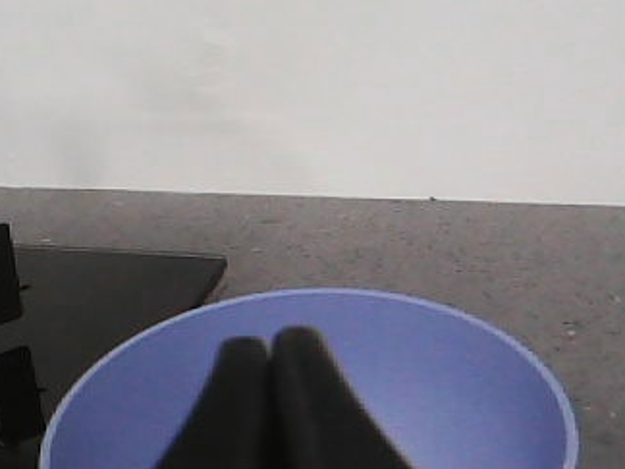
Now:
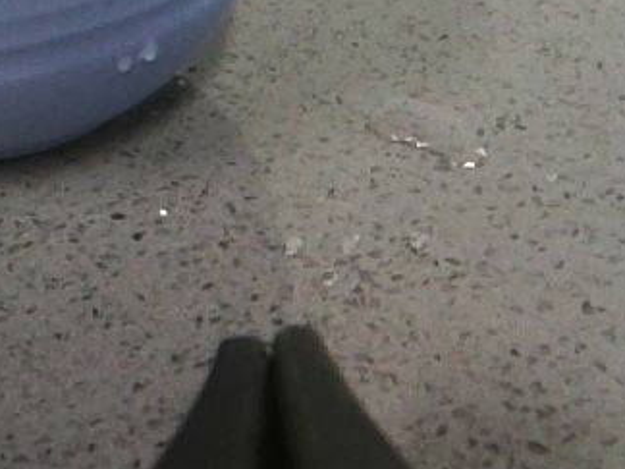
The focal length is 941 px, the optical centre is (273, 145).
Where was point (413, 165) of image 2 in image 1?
out of view
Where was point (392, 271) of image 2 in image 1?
out of view
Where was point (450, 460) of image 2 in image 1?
out of view
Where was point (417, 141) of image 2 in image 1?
out of view
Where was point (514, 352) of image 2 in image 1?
out of view
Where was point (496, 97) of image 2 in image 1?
out of view
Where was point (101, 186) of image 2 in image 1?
out of view
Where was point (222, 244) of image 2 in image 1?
out of view
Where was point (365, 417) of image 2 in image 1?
on the gripper
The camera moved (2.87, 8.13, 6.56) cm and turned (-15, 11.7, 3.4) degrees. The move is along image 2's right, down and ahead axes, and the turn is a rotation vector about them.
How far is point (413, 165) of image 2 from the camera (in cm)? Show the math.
In image 1: out of view, so can't triangulate
Depth by eye ≈ 22.1 cm
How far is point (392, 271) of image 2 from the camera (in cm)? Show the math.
In image 1: out of view, so can't triangulate
Depth by eye ≈ 19.2 cm
